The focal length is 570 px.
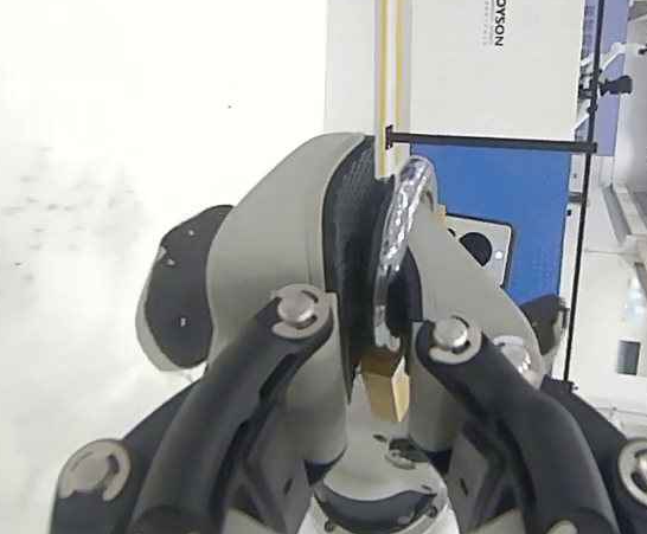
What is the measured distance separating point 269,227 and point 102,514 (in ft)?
0.160

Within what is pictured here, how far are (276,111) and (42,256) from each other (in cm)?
31.0

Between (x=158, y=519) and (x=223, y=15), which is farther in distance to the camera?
(x=223, y=15)

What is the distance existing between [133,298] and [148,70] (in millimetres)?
161

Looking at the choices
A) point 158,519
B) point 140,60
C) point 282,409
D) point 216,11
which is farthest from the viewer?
point 216,11

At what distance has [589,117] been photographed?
284.7cm

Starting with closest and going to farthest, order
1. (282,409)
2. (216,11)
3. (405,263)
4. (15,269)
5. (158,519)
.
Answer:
(158,519) < (282,409) < (405,263) < (15,269) < (216,11)

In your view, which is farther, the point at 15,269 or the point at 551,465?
the point at 15,269

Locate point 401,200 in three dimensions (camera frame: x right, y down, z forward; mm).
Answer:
(16, -13, 114)

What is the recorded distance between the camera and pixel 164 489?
72 mm

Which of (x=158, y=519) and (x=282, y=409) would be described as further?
(x=282, y=409)

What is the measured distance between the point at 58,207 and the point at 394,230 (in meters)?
0.291

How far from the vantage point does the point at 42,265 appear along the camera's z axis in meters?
0.344

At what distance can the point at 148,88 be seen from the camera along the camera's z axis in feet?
1.303

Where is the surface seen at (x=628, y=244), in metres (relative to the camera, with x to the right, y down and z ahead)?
(3.523, -0.234, 6.231)

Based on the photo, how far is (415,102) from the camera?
3.109 meters

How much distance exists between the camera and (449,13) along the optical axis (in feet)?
9.388

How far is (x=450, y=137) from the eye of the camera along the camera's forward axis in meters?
3.112

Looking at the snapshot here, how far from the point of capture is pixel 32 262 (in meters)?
0.337

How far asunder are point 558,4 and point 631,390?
14.944 ft

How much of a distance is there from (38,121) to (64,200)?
50 mm

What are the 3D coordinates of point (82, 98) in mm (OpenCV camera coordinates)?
(-145, -101, 346)

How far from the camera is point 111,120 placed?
370 mm
